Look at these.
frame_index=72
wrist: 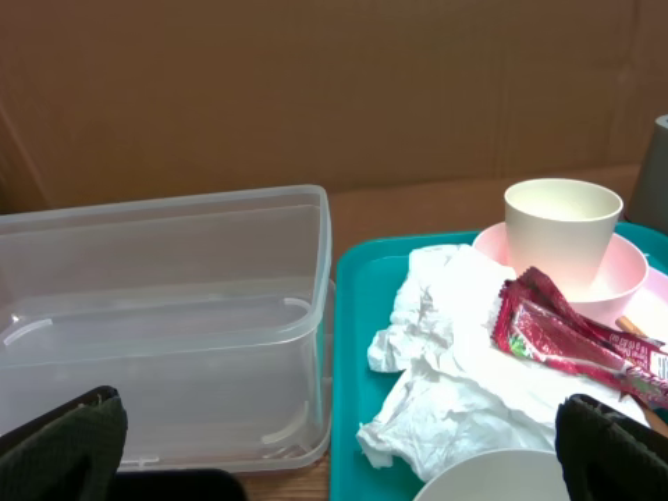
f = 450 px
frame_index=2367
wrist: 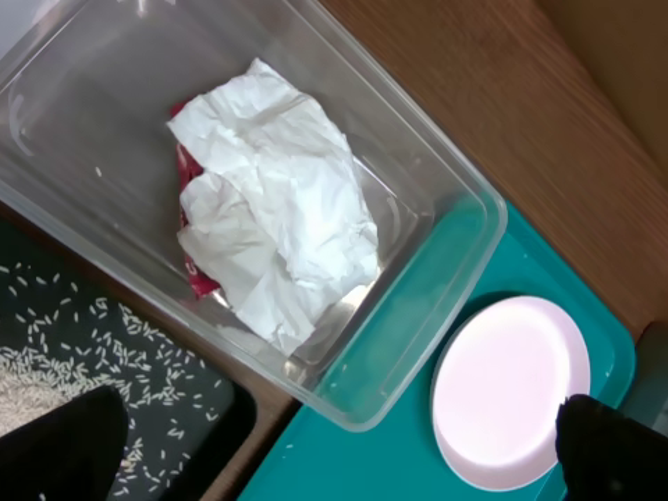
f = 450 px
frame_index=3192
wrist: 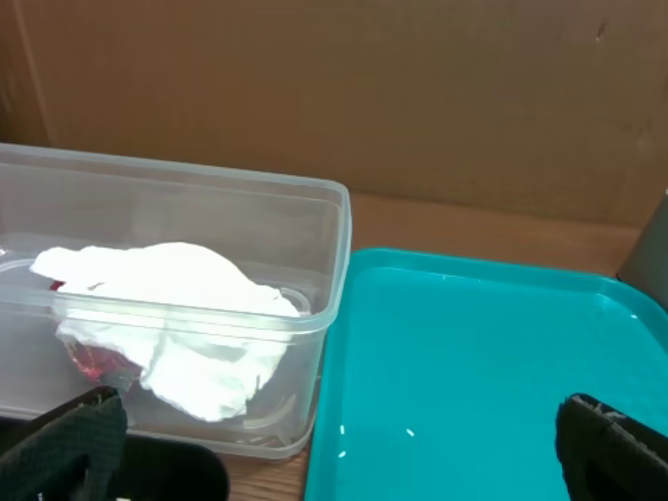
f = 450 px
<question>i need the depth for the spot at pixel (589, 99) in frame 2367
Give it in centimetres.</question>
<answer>Roughly 46.5 cm.</answer>
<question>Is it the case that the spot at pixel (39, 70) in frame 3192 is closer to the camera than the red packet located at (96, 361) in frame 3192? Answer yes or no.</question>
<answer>No</answer>
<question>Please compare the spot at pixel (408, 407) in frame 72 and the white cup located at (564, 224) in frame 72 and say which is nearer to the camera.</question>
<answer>The spot at pixel (408, 407) in frame 72 sits closer.</answer>
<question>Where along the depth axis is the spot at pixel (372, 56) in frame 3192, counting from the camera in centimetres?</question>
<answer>Roughly 54.2 cm.</answer>
